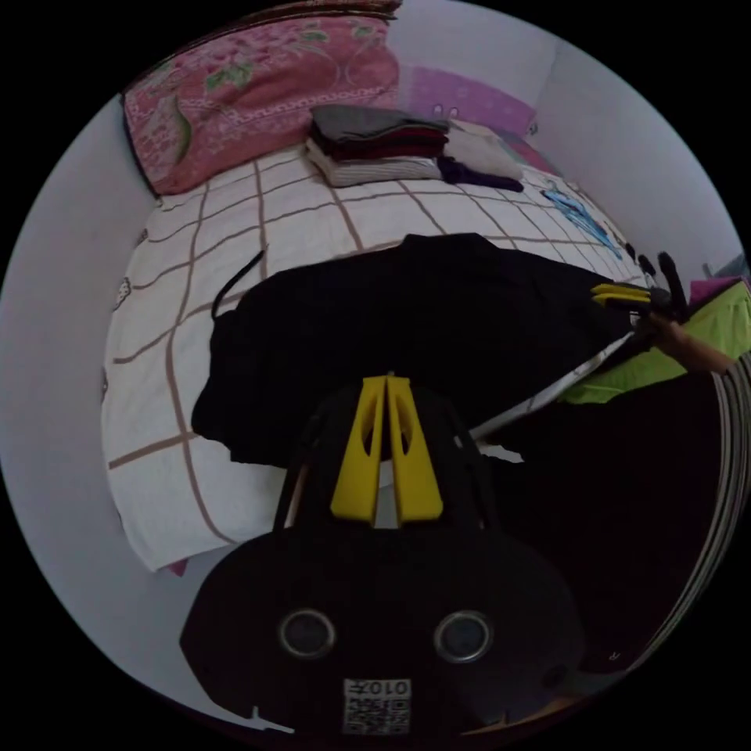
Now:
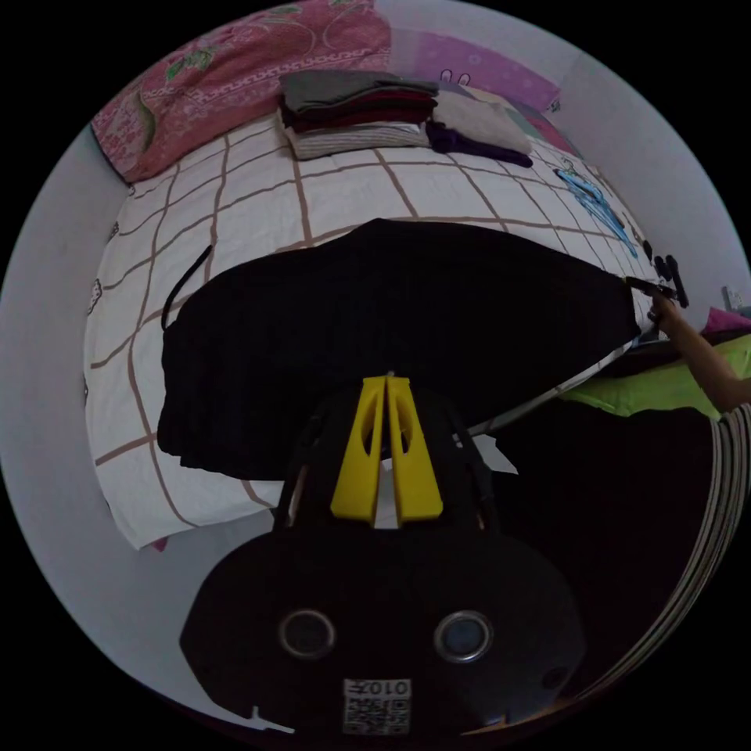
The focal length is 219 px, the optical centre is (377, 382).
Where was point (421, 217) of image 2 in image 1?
[449, 234]
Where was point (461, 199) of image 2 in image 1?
[476, 221]
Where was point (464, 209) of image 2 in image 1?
[480, 229]
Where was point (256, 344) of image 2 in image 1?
[328, 330]
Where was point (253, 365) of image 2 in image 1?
[325, 349]
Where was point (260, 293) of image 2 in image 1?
[327, 287]
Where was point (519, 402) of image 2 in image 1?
[551, 380]
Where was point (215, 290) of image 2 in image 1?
[273, 286]
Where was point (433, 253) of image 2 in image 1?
[467, 261]
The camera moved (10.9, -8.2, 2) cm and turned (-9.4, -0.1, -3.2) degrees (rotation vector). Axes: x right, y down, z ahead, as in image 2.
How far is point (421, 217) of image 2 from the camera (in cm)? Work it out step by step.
Match in image 1: (449, 234)
Lens distortion: too large to triangulate
Depth ≈ 36.1 cm
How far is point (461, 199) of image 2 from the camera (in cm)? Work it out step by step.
Match in image 1: (476, 221)
Lens distortion: too large to triangulate
Depth ≈ 37.8 cm
